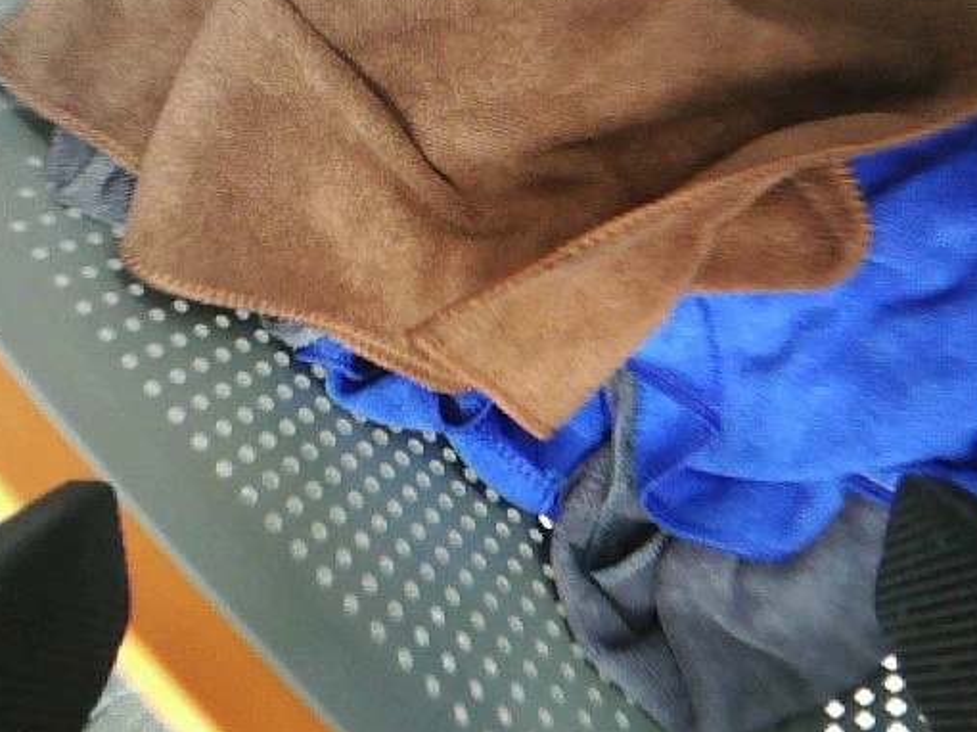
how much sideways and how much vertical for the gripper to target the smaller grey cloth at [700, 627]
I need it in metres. Shift it 0.062 metres to the right and 0.124 metres down.
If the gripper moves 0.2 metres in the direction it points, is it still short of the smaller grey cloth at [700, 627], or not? No
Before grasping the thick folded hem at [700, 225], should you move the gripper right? Yes
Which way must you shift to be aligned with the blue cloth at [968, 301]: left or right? It's right for the blue cloth at [968, 301].
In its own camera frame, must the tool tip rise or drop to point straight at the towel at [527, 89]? Go up.
